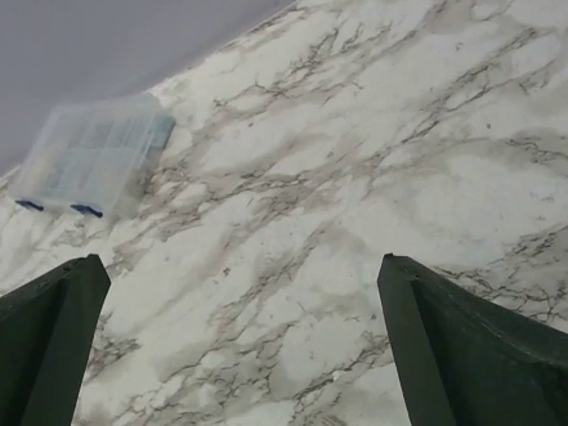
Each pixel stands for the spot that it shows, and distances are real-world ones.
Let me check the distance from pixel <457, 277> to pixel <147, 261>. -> around 28.7cm
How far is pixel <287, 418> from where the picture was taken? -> around 34.2cm
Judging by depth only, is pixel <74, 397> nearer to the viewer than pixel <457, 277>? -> yes
